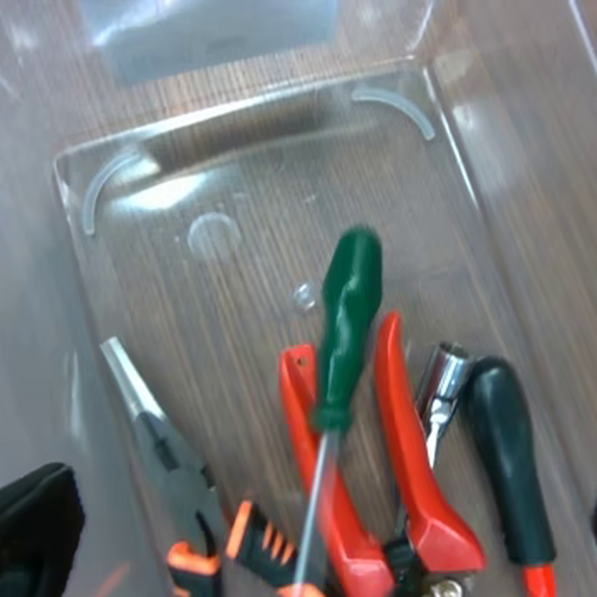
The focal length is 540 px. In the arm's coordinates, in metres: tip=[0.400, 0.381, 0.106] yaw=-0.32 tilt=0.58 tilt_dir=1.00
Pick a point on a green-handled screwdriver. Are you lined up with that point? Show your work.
Green-handled screwdriver: pixel (354, 272)
Spot straight below the gripper: (294, 432)
Offset right in the image ≈ 0.020 m
Offset up in the image ≈ 0.055 m
Image right, in the arm's axes = (cos(yaw), sin(yaw)) = (cos(-0.32), sin(-0.32)) = (0.949, -0.315)
Image up, in the arm's axes = (-sin(yaw), cos(yaw)) = (0.315, 0.949)
Move = offset right × image right + offset up × image up = 0.020 × (0.949, -0.315) + 0.055 × (0.315, 0.949) = (0.036, 0.046) m
Target = tip + move = (0.400, 0.381) + (0.036, 0.046) = (0.436, 0.427) m
Length of the move = √(0.036² + 0.046²) = 0.058 m
Lined up (within 0.02 m)? 0.058 ≥ 0.02, so no
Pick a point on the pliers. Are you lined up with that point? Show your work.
Pliers: pixel (380, 569)
Spot straight below the gripper: (294, 432)
Offset right in the image ≈ 0.030 m
Offset up in the image ≈ -0.046 m
Image right, in the arm's axes = (cos(yaw), sin(yaw)) = (cos(-0.32), sin(-0.32)) = (0.949, -0.315)
Image up, in the arm's axes = (-sin(yaw), cos(yaw)) = (0.315, 0.949)
Move = offset right × image right + offset up × image up = 0.030 × (0.949, -0.315) + (-0.046) × (0.315, 0.949) = (0.014, -0.053) m
Target = tip + move = (0.400, 0.381) + (0.014, -0.053) = (0.414, 0.328) m
Length of the move = √(0.014² + (-0.053)²) = 0.055 m
Lined up (within 0.02 m)? 0.055 ≥ 0.02, so no
